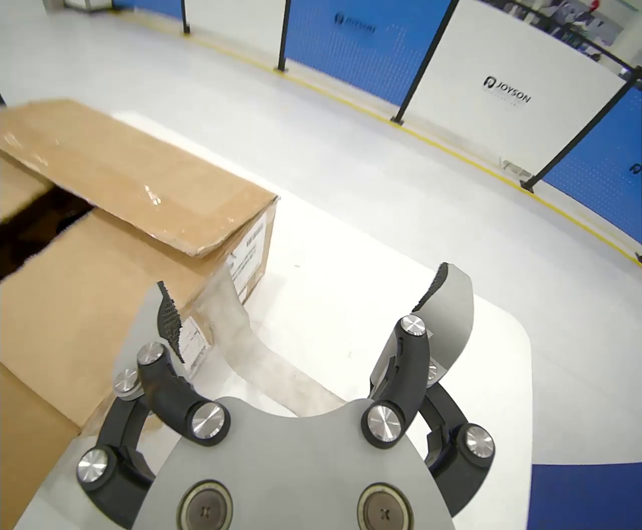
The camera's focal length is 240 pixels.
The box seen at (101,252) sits 0.18 m from the camera.
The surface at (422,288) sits 0.43 m from the camera.
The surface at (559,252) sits 1.84 m from the camera.
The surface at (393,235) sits 1.49 m from the camera.
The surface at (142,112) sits 1.64 m from the camera.
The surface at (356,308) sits 0.38 m from the camera.
